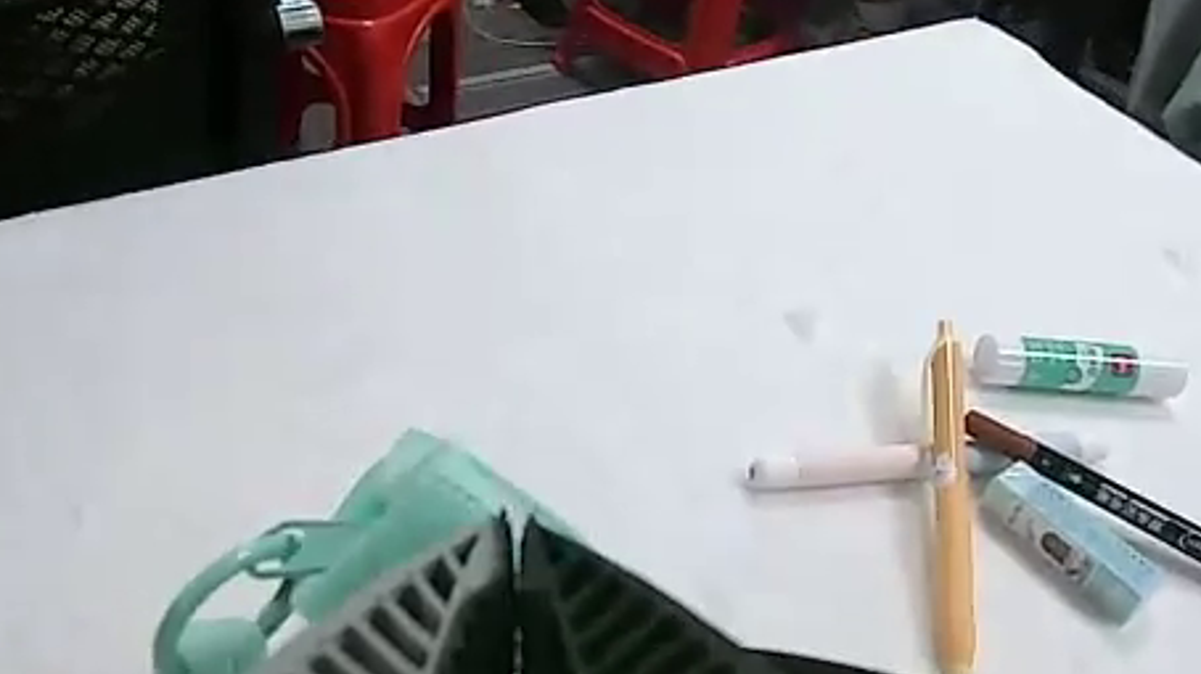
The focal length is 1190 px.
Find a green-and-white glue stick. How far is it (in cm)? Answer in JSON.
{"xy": [1080, 368], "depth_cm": 40.9}
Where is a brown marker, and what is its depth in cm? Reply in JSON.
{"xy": [1165, 527], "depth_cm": 36.2}
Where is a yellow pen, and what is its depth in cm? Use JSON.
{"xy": [948, 527], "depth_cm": 36.1}
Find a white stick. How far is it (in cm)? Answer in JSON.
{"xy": [839, 463], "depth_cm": 37.2}
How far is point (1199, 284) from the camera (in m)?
0.462
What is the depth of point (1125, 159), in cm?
51.8
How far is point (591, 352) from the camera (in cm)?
40.4
